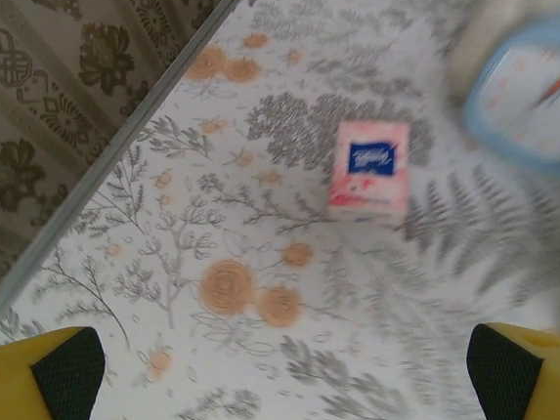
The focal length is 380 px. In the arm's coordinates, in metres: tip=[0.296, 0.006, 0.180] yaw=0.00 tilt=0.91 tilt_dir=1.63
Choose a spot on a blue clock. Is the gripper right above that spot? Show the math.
Blue clock: at (538, 96)
Going straight down, the gripper lands at: (304, 373)
Gap right in the picture ≈ 0.161 m
Gap up in the picture ≈ 0.160 m
Picture right, in the arm's axes = (cos(yaw), sin(yaw)) = (cos(0.00), sin(0.00)) = (1.000, 0.000)
Picture up, in the arm's axes = (-sin(yaw), cos(yaw)) = (0.000, 1.000)
Move = gap right × picture right + gap up × picture up = 0.161 × (1.000, 0.000) + 0.160 × (0.000, 1.000) = (0.161, 0.160) m
Target = tip + move = (0.296, 0.006) + (0.161, 0.160) = (0.457, 0.166) m
Length of the move = √(0.161² + 0.160²) = 0.227 m
Lined up (within 0.02 m)? 0.227 ≥ 0.02, so no
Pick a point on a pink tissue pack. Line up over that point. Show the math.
Pink tissue pack: at (369, 170)
Going straight down, the gripper lands at: (304, 373)
Gap right in the picture ≈ 0.052 m
Gap up in the picture ≈ 0.128 m
Picture right, in the arm's axes = (cos(yaw), sin(yaw)) = (cos(0.00), sin(0.00)) = (1.000, 0.000)
Picture up, in the arm's axes = (-sin(yaw), cos(yaw)) = (0.000, 1.000)
Move = gap right × picture right + gap up × picture up = 0.052 × (1.000, 0.000) + 0.128 × (0.000, 1.000) = (0.052, 0.128) m
Target = tip + move = (0.296, 0.006) + (0.052, 0.128) = (0.348, 0.134) m
Length of the move = √(0.052² + 0.128²) = 0.138 m
Lined up before the move (within 0.02 m)? 0.138 ≥ 0.02, so no
